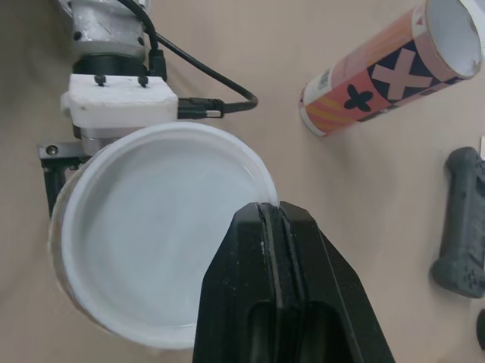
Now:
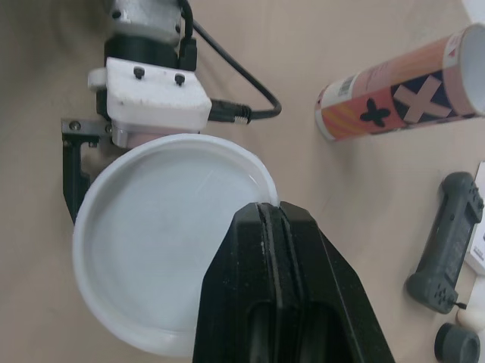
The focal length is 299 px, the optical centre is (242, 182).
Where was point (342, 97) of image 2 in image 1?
[323, 89]
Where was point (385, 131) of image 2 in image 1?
[372, 115]
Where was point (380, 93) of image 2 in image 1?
[358, 77]
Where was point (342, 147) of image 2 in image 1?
[334, 141]
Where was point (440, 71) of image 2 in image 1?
[412, 42]
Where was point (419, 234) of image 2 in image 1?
[433, 218]
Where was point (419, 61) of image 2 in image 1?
[389, 37]
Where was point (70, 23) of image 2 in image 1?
[42, 61]
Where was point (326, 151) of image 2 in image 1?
[318, 148]
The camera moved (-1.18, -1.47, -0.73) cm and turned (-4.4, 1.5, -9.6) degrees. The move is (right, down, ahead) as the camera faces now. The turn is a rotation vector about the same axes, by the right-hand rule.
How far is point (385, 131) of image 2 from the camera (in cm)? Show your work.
In image 1: (372, 115)
Lens distortion: small
Without the rotation = (372, 115) rotated by (4.4, -1.5, 9.6) degrees = (376, 114)
Disparity in y = 114 − 131 = -17 px
Pixels from centre = 114 − 182 = -68 px
Depth = (focal length × move down − pixels from centre × move ahead) ÷ disparity = (299 × (-1.47) − (-68) × (-0.73)) ÷ (-17) = (-439.53 − 49.64) ÷ (-17) = -489.17 ÷ (-17) = 28.8 cm
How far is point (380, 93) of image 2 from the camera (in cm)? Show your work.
In image 1: (358, 77)
Lens distortion: small
Without the rotation = (358, 77) rotated by (4.4, -1.5, 9.6) degrees = (370, 73)
Disparity in y = 73 − 93 = -20 px
Pixels from centre = 73 − 182 = -109 px
Depth = (focal length × move down − pixels from centre × move ahead) ÷ disparity = (299 × (-1.47) − (-109) × (-0.73)) ÷ (-20) = (-439.53 − 79.57) ÷ (-20) = -519.1 ÷ (-20) = 26.0 cm
